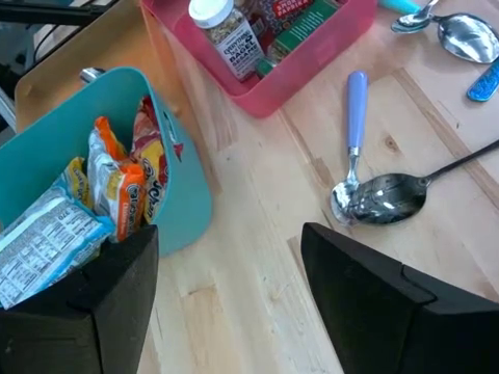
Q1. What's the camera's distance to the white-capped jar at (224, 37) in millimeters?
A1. roughly 347 mm

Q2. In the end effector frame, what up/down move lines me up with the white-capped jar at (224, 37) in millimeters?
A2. up: 76 mm

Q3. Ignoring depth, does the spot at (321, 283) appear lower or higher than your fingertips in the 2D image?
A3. lower

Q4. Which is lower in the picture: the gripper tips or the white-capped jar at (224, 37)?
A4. the gripper tips

